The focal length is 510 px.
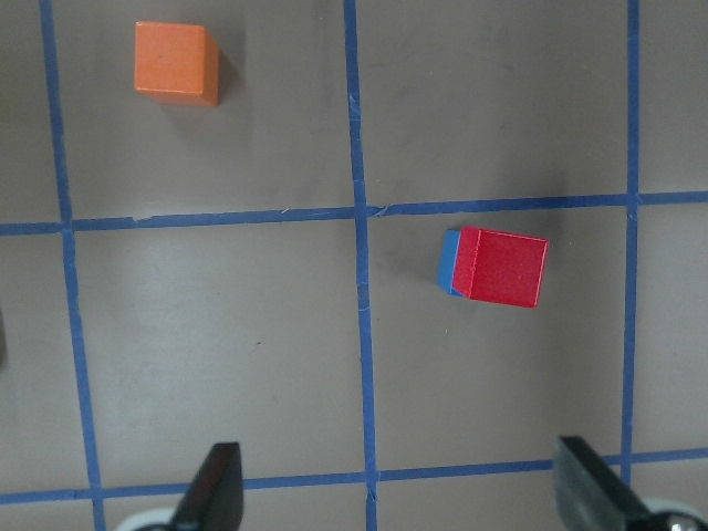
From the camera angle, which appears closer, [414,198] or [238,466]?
[238,466]

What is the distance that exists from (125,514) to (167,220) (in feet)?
0.871

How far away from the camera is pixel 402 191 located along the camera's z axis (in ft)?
1.422

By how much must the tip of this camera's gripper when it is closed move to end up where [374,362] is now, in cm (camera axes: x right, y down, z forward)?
(0.4, 2.7, 29.0)

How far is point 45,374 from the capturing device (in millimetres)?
438

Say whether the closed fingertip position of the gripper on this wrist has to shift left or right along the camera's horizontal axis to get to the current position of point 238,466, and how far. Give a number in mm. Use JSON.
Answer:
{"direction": "left", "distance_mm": 44}

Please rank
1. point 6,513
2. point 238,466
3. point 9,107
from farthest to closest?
point 6,513 → point 9,107 → point 238,466

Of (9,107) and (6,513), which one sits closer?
(9,107)

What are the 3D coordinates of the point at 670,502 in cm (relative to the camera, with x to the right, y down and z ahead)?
(29.5, 22.3, 47.9)

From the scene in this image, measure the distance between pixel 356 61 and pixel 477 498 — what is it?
1.306 feet

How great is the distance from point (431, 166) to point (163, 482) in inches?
14.27

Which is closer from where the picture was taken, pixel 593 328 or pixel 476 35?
pixel 476 35

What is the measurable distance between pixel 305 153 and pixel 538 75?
203 millimetres

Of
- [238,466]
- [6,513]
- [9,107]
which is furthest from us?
[6,513]

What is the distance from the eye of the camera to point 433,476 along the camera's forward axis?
465 millimetres

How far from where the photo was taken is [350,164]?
0.429m

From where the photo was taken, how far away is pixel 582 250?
0.446m

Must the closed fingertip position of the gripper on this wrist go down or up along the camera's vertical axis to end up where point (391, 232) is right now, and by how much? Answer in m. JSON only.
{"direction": "up", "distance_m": 0.085}

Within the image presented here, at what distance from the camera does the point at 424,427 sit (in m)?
0.459

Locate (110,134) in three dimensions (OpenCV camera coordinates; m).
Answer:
(-0.200, -0.107, 0.417)

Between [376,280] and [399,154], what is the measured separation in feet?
0.354

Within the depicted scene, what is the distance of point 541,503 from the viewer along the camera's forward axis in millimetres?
474

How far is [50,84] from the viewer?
1.347 ft

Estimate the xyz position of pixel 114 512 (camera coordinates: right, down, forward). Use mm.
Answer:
(-215, 220, 456)

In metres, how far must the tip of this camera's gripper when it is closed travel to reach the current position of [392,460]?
0.324

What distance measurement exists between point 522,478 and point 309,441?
0.198 meters

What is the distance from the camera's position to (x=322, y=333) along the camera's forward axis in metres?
0.445
